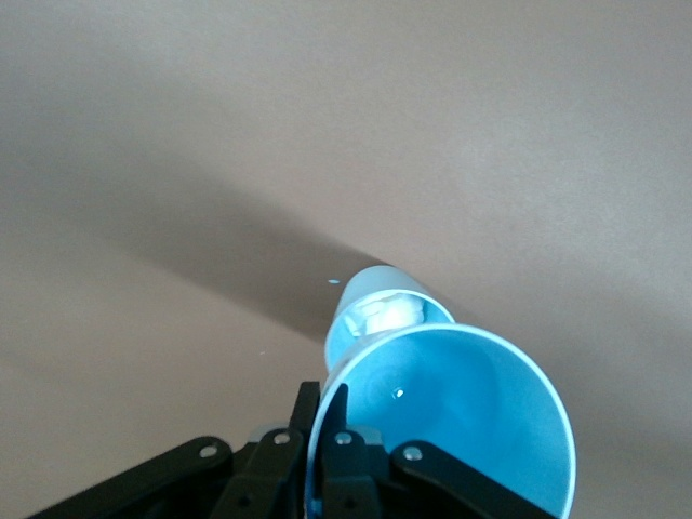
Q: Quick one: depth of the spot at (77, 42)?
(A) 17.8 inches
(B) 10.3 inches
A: B
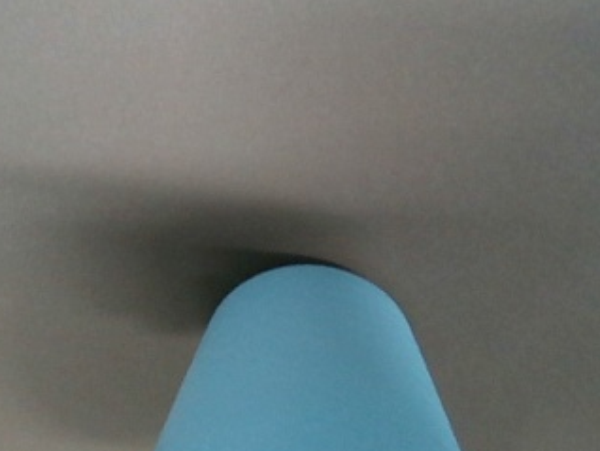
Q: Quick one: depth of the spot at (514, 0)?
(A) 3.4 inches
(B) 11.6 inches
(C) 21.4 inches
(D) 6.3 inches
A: D
